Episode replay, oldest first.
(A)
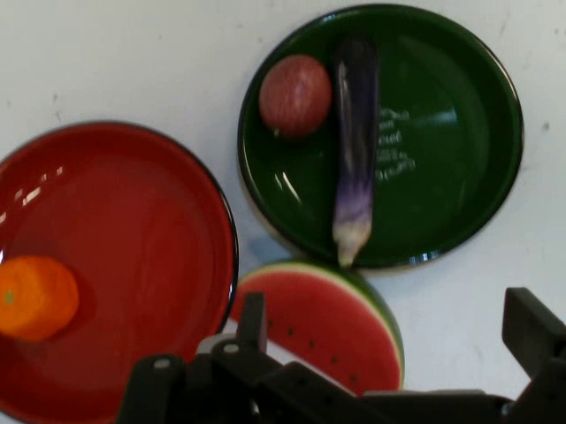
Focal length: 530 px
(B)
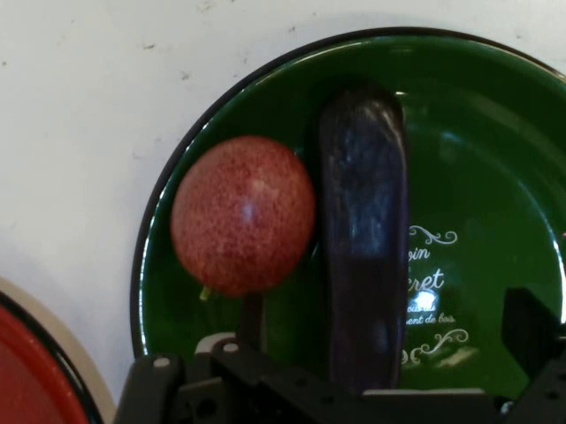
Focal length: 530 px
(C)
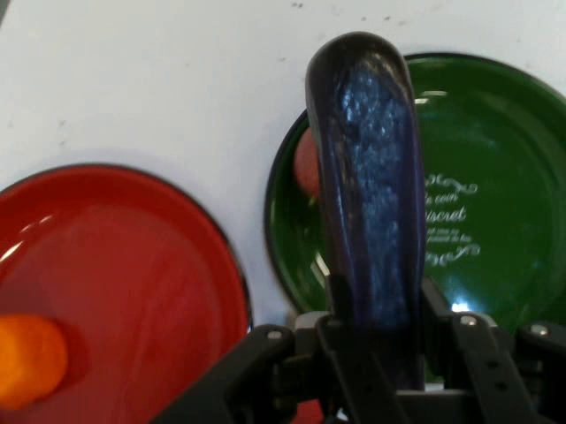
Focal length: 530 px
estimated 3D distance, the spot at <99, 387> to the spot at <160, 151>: 17.9 centimeters
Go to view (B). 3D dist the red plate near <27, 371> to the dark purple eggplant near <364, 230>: 16.3 centimeters
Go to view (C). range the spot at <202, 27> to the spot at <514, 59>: 24.3 centimeters
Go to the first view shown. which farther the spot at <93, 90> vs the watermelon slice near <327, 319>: the spot at <93, 90>
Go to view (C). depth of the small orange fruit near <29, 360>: 35.7 centimeters
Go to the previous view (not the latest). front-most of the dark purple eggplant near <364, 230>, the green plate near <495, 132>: the dark purple eggplant
